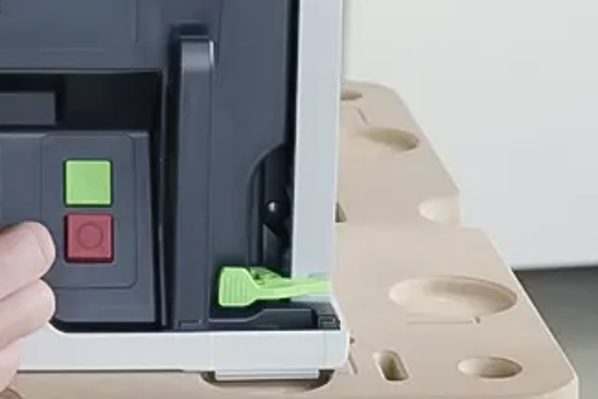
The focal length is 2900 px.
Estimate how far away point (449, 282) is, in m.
1.516
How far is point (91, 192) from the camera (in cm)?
137.2
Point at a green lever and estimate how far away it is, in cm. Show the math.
Location: (264, 285)
Edges: (219, 287), (332, 285)
Apparent size = √((332 − 219)² + (287 − 285)²) = 113 px
Physical size ≈ 5.3 cm
Distance = focal length × physical size ÷ apparent size = 2900 × 5.3 ÷ 113 = 136.0 cm
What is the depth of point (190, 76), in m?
1.346
